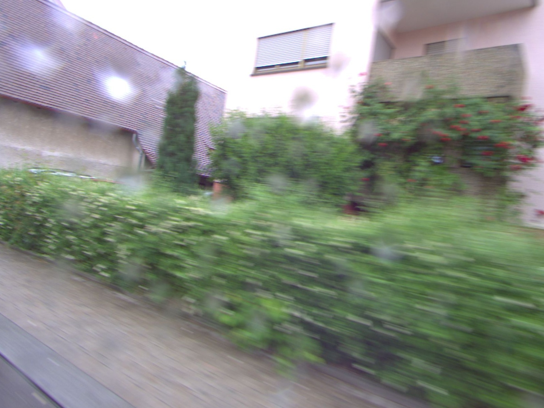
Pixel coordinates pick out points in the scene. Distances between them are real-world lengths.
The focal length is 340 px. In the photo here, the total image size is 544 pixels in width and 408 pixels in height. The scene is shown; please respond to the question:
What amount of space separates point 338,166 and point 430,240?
4859 mm

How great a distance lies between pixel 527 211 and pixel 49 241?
10.5 m

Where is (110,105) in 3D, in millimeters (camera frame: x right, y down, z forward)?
(-7442, -4378, 16313)

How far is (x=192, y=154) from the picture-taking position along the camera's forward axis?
7.63 meters

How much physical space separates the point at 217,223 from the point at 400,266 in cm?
197

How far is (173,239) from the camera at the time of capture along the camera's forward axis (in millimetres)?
3976

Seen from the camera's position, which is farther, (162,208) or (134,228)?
(134,228)

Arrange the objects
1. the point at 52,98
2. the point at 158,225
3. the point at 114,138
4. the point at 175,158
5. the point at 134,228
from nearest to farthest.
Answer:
the point at 158,225 → the point at 134,228 → the point at 175,158 → the point at 52,98 → the point at 114,138

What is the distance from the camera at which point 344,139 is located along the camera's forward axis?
7535mm

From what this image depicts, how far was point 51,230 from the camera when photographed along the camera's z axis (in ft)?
19.4

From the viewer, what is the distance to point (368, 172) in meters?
8.86

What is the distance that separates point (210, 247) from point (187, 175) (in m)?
4.13

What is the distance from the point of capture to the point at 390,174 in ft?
26.6

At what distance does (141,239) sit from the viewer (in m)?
4.28

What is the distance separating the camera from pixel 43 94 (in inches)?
547

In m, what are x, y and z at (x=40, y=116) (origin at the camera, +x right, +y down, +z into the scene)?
(-9.03, -3.28, 14.03)

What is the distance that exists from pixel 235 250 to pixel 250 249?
0.50 feet

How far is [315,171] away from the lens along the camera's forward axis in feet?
23.7

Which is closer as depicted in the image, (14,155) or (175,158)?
(175,158)

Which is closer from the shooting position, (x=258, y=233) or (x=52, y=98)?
(x=258, y=233)

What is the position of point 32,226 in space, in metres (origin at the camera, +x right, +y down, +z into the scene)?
(-4.17, 0.38, 6.22)

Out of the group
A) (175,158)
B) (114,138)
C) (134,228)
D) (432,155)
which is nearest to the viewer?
(134,228)

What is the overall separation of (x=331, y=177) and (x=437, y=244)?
15.9ft
